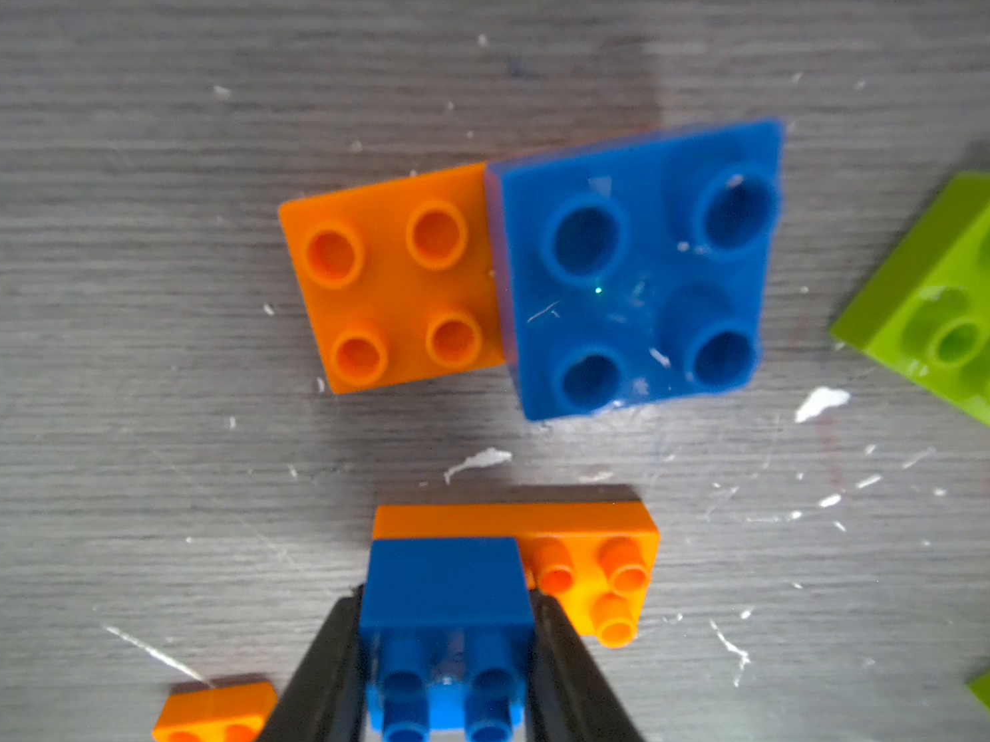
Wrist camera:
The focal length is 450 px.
**Question:** vertical distance from gripper axis to the blue lego brick seen at (446, 610) (gripper frame) (millimetres)? No need to be exact.
**Answer:** up 21

**Question:** Need the left-right offset of the blue lego brick seen at (446, 610) wrt the fingertips. Report lengths in millimetres. No need to be exact.
**Answer:** right 2

**Question:** in my own camera frame should I move up or down so I'm pointing straight at the orange brick seen at (388, 247)
**Answer:** up

**Question:** Find the distance between the orange brick seen at (388, 247) and the camera. Report lengths in millimetres. No need to be exact.
**Answer:** 65

